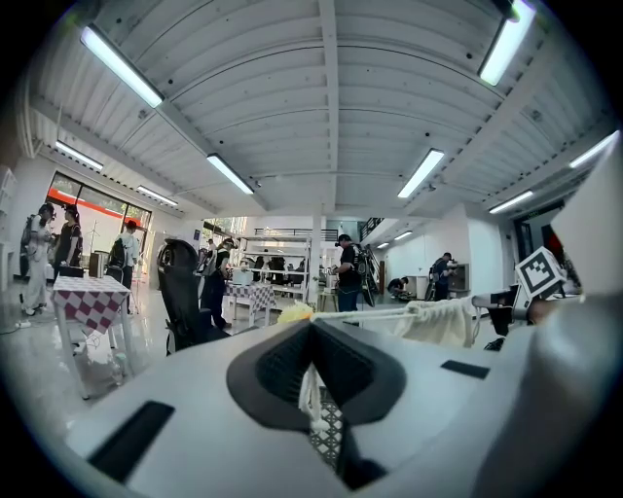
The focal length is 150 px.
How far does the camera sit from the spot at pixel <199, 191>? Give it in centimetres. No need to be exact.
314 centimetres
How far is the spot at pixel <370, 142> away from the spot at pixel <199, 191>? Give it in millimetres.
3989 millimetres
